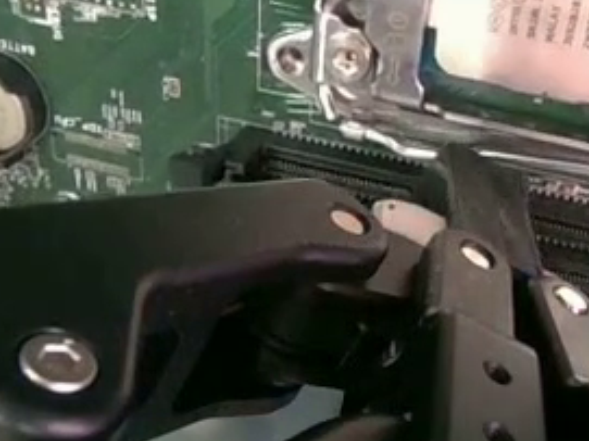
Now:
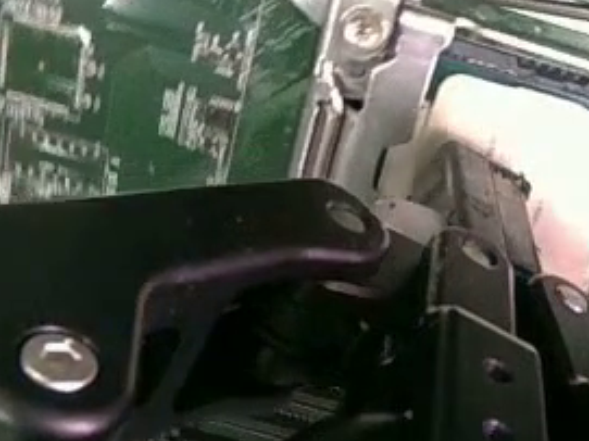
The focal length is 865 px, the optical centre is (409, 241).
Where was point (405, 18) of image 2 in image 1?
out of view
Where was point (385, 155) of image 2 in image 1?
out of view
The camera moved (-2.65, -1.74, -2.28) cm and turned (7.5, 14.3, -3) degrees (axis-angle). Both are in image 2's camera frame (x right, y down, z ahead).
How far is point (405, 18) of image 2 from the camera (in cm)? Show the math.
Same point in image 1: out of view, so can't triangulate
Estimated depth ~ 15.2 cm
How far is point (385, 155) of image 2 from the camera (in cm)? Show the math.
Same point in image 1: out of view, so can't triangulate
Estimated depth ~ 16.2 cm
